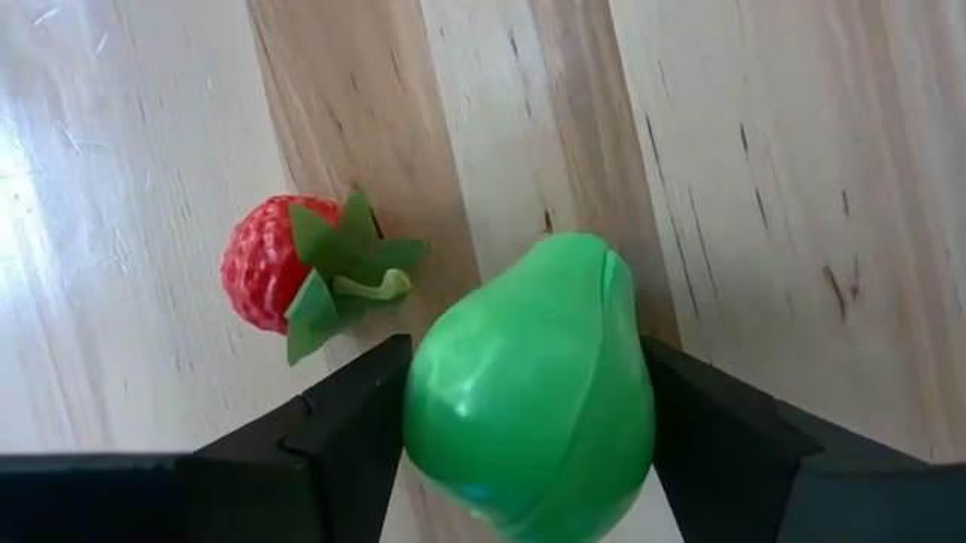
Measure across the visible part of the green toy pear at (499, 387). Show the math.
Real size ≈ 4.2 cm
Opposite edges: (406, 387), (651, 387)
Size in the image = 651 − 406 = 245 px
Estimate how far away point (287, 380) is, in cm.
12.8
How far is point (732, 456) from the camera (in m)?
0.070
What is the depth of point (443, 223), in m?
0.120
